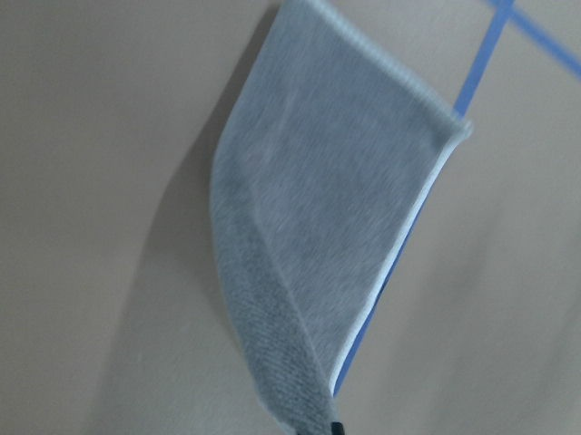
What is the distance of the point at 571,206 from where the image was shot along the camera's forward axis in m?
0.284

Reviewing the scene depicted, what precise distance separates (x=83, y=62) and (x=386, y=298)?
205 millimetres

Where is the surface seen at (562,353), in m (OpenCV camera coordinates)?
(0.199, 0.099, 0.307)

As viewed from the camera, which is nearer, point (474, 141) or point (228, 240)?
point (228, 240)

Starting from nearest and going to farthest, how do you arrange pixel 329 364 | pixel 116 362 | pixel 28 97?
pixel 28 97 < pixel 116 362 < pixel 329 364

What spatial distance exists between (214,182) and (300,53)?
81mm

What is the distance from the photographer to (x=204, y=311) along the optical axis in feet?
0.730

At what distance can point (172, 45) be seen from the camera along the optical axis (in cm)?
20.2

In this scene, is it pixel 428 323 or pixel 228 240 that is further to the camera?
pixel 428 323

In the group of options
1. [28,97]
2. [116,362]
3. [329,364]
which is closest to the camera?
[28,97]

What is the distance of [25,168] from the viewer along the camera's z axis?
19.0 cm

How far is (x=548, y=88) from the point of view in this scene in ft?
0.867

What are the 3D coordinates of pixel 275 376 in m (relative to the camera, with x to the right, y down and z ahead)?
(-0.006, 0.067, 0.178)

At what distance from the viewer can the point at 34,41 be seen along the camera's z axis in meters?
0.185

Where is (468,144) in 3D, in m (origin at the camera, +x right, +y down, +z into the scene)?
(0.108, -0.045, 0.255)

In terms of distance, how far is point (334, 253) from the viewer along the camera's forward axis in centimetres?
24.1

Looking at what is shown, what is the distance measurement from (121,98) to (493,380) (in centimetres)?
29.2

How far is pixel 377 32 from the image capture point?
0.748 ft

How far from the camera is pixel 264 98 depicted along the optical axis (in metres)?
0.218

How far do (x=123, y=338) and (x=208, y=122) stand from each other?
11.7cm

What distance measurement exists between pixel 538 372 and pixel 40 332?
0.320m

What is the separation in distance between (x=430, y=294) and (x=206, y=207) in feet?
0.492

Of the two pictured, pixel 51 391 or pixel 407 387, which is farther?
pixel 407 387
